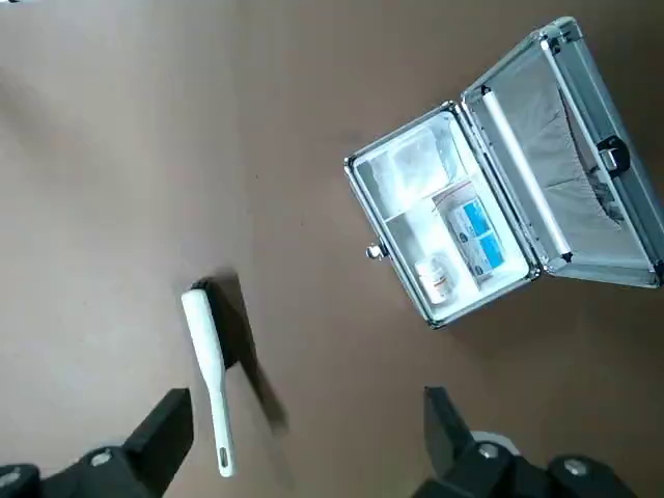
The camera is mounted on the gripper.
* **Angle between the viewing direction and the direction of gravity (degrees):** 6
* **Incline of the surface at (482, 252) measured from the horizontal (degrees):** 1
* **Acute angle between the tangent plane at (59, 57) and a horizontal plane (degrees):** 0
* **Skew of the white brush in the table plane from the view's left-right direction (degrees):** 76
